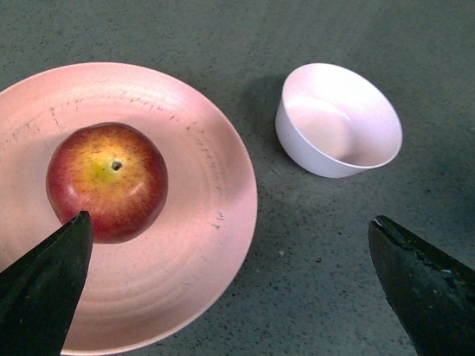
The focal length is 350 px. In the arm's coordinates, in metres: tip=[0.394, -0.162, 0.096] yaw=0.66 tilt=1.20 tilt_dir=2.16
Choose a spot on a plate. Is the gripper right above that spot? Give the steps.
Plate: pixel (150, 282)
Going straight down, the gripper lands at: (161, 326)
Error right in the image ≈ -0.007 m
Error up in the image ≈ 0.031 m
Image right, in the arm's axes = (cos(yaw), sin(yaw)) = (cos(0.66), sin(0.66)) = (0.790, 0.613)
Image up, in the arm's axes = (-sin(yaw), cos(yaw)) = (-0.613, 0.790)
Move = error right × image right + error up × image up = -0.007 × (0.790, 0.613) + 0.031 × (-0.613, 0.790) = (-0.025, 0.020) m
Target = tip + move = (0.394, -0.162) + (-0.025, 0.020) = (0.369, -0.142) m
Length of the move = √((-0.025)² + 0.020²) = 0.032 m
Lined up (within 0.02 m)? 0.032 ≥ 0.02, so no
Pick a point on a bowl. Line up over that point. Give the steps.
Bowl: pixel (337, 126)
Going straight down, the gripper lands at: (161, 326)
Error right in the image ≈ 0.169 m
Error up in the image ≈ 0.199 m
Image right, in the arm's axes = (cos(yaw), sin(yaw)) = (cos(0.66), sin(0.66)) = (0.790, 0.613)
Image up, in the arm's axes = (-sin(yaw), cos(yaw)) = (-0.613, 0.790)
Move = error right × image right + error up × image up = 0.169 × (0.790, 0.613) + 0.199 × (-0.613, 0.790) = (0.012, 0.261) m
Target = tip + move = (0.394, -0.162) + (0.012, 0.261) = (0.406, 0.099) m
Length of the move = √(0.012² + 0.261²) = 0.261 m
Lined up before moving (within 0.02 m)? 0.261 ≥ 0.02, so no
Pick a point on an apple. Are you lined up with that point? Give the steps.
Apple: pixel (106, 172)
Going straight down, the gripper lands at: (161, 326)
Error right in the image ≈ -0.045 m
Error up in the image ≈ 0.068 m
Image right, in the arm's axes = (cos(yaw), sin(yaw)) = (cos(0.66), sin(0.66)) = (0.790, 0.613)
Image up, in the arm's axes = (-sin(yaw), cos(yaw)) = (-0.613, 0.790)
Move = error right × image right + error up × image up = -0.045 × (0.790, 0.613) + 0.068 × (-0.613, 0.790) = (-0.077, 0.026) m
Target = tip + move = (0.394, -0.162) + (-0.077, 0.026) = (0.317, -0.136) m
Length of the move = √((-0.077)² + 0.026²) = 0.081 m
Lined up (within 0.02 m)? 0.081 ≥ 0.02, so no
